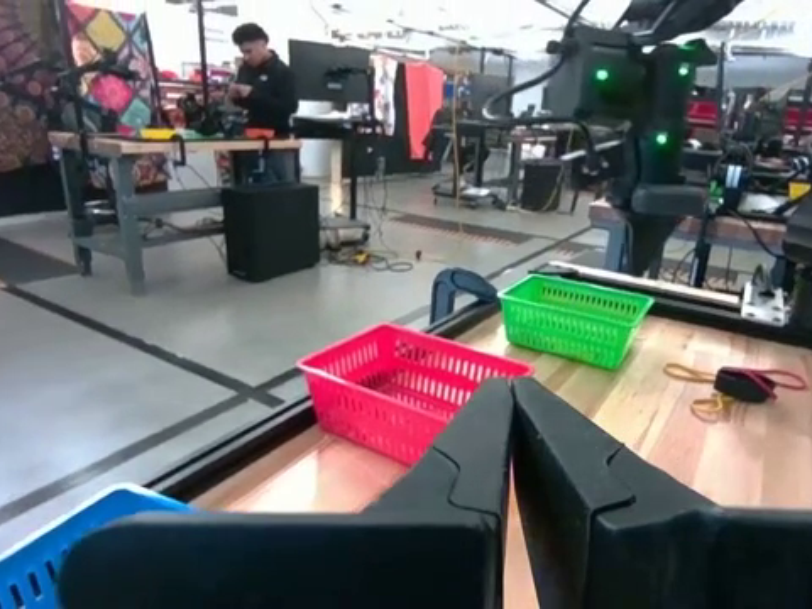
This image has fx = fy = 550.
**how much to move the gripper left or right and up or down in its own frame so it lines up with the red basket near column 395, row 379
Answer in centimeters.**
The alignment correction needed for the red basket near column 395, row 379 in the gripper frame is 7.3 cm left and 17.1 cm down.

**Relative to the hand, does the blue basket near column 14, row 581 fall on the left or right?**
Relative to the gripper, the blue basket near column 14, row 581 is on the left.

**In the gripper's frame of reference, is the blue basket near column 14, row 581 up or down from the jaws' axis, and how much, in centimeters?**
For the arm to point straight at the blue basket near column 14, row 581, its up/down shift in the tool frame is 12.9 cm down.

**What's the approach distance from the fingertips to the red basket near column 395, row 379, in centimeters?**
Depth-wise, along the approach, the red basket near column 395, row 379 lies in front of the fingers by 34.2 cm.

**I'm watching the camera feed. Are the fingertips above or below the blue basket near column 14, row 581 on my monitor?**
The fingertips appear above the blue basket near column 14, row 581 in the frame.

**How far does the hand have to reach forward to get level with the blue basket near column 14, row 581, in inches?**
The forward distance from the fingertips along the approach axis to the blue basket near column 14, row 581 is 3.0 in.

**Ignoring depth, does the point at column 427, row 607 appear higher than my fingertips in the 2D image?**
No.

